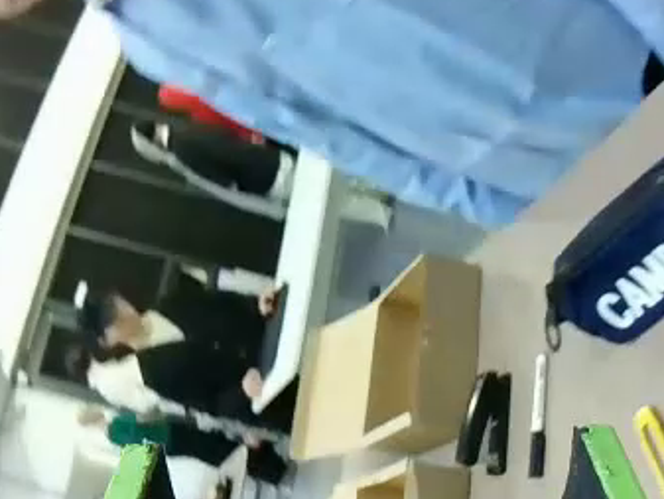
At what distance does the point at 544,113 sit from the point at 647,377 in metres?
0.33

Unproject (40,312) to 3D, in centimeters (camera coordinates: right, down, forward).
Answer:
(-265.9, 56.5, 618.2)

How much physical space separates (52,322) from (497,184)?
608.4 centimetres

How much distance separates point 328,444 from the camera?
3.607ft

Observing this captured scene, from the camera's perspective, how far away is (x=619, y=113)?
77.1cm

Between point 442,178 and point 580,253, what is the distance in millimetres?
348

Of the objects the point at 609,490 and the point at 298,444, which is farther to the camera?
the point at 298,444

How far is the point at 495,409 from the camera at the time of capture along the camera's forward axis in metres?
0.81

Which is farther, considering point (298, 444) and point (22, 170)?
point (22, 170)

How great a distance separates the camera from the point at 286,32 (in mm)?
770

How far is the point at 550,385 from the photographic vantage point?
0.74 meters

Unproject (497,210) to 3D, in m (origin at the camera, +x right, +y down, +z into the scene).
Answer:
(0.218, -0.052, 0.932)

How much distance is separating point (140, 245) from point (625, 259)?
638.4 centimetres

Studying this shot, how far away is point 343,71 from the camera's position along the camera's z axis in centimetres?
79.1

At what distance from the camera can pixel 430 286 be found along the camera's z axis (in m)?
0.95

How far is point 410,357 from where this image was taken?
3.642 feet

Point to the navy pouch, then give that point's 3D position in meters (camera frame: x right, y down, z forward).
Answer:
[655,269], at (0.268, 0.015, 0.556)

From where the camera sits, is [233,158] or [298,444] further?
[233,158]
